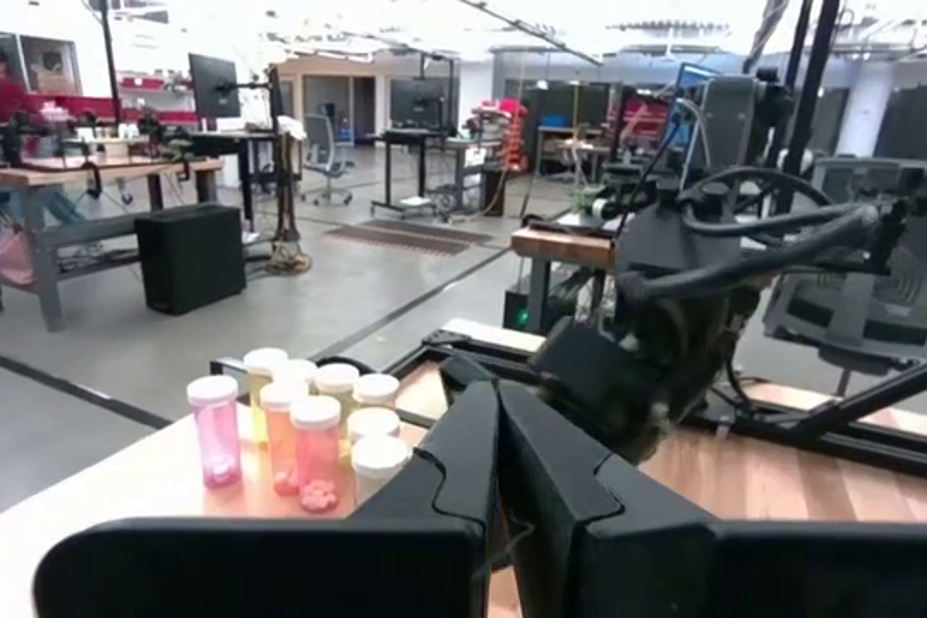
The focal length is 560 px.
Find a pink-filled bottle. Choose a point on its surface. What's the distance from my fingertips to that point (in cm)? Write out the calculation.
Where the fingertips would meet: pixel (504, 410), depth ≈ 11.0 cm
Pink-filled bottle: pixel (212, 392), depth ≈ 31.2 cm
Forward = object depth - fingertip depth = 31.2 - 11.0 = 20.2 cm
Right of the fingertips ≈ -14.6 cm
Down from the fingertips ≈ 2.5 cm
Distance = sqrt(forward^2 + right^2 + down^2) = sqrt(20.2^2 + (-14.6)^2 + 2.5^2) = 25.0 cm
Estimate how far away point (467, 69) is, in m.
5.234
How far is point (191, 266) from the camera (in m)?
3.228
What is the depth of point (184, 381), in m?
2.495
